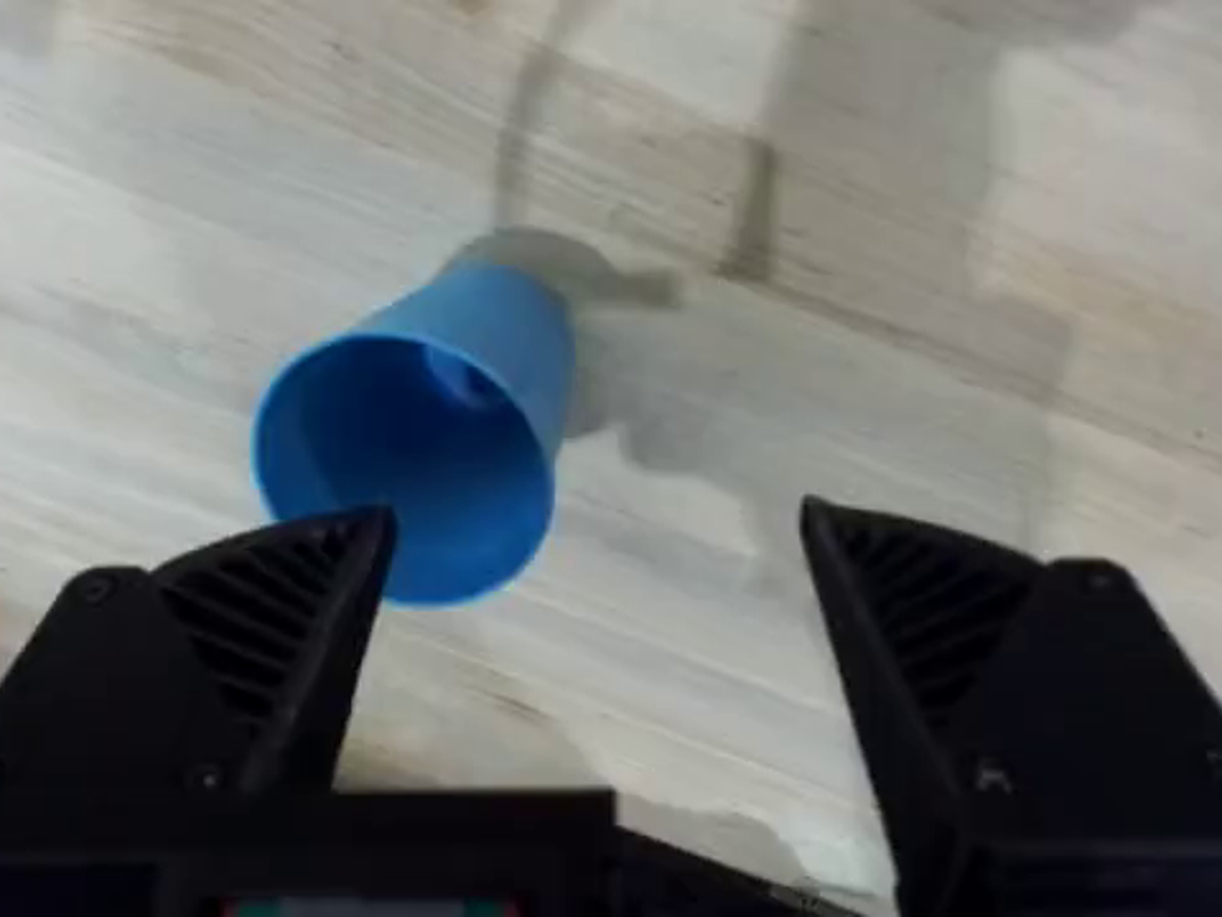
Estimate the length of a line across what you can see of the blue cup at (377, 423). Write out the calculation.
True size: about 7.2 cm
Opposite edges: (260, 407), (555, 448)
Size in the image = sqrt((555 - 260)^2 + (448 - 407)^2) = 298 px
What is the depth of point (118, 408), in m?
0.351
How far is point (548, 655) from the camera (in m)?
0.373
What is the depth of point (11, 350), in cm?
34.7
